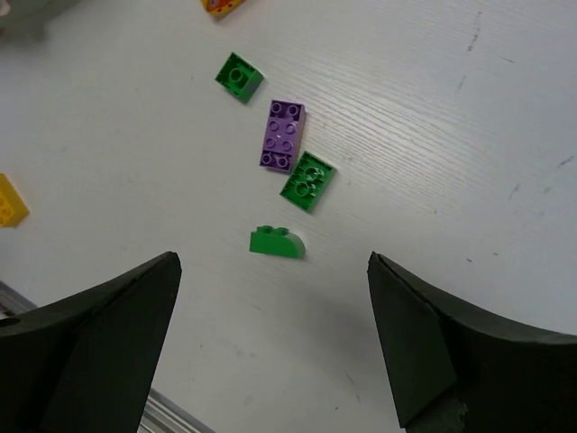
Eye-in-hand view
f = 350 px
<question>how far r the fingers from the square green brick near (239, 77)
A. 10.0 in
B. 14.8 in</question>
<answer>A. 10.0 in</answer>
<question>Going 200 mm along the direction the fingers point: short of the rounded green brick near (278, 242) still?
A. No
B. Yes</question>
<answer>A. No</answer>
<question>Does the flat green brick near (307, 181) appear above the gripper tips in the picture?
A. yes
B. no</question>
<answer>A. yes</answer>
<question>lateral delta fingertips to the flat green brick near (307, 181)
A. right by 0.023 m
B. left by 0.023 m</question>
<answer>A. right by 0.023 m</answer>
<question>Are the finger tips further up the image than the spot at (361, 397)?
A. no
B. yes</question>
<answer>B. yes</answer>
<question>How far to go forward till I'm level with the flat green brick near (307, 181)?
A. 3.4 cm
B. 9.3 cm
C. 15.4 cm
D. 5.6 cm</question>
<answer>C. 15.4 cm</answer>
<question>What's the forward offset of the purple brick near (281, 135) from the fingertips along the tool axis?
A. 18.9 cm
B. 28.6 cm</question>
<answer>A. 18.9 cm</answer>
